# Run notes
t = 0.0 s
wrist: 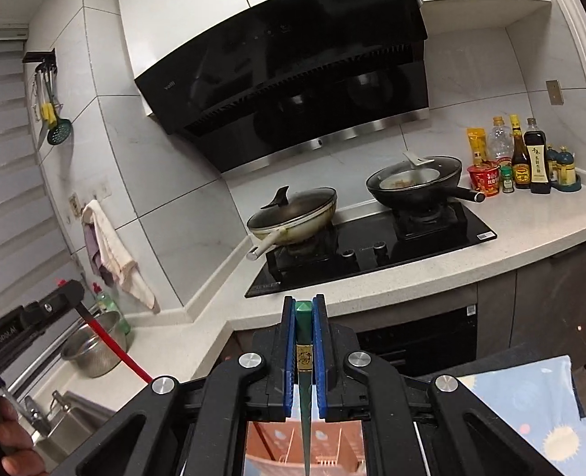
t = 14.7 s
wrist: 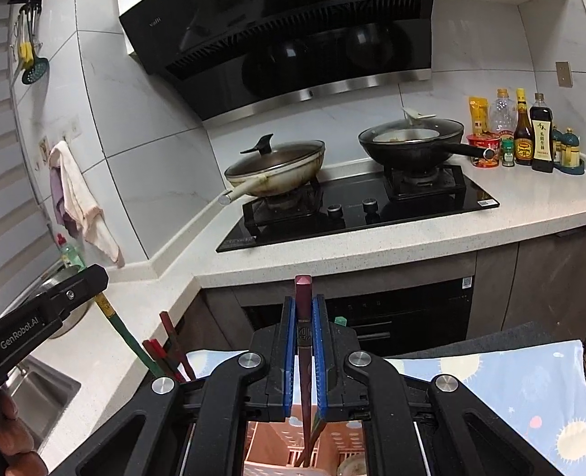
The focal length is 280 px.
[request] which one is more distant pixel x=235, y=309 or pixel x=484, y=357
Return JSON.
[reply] {"answer": "pixel x=235, y=309"}
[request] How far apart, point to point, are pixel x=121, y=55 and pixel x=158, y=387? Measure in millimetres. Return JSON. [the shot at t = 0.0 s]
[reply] {"answer_mm": 1079}
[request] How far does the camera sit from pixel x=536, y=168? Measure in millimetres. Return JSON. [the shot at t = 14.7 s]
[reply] {"answer_mm": 664}
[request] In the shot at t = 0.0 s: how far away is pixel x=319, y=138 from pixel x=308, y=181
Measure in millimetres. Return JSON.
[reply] {"answer_mm": 207}
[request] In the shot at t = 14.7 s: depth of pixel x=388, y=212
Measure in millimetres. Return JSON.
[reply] {"answer_mm": 685}
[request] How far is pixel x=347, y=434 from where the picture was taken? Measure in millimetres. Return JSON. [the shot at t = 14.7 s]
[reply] {"answer_mm": 234}
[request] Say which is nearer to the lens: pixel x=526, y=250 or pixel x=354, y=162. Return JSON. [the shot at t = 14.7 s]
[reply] {"answer": "pixel x=526, y=250"}
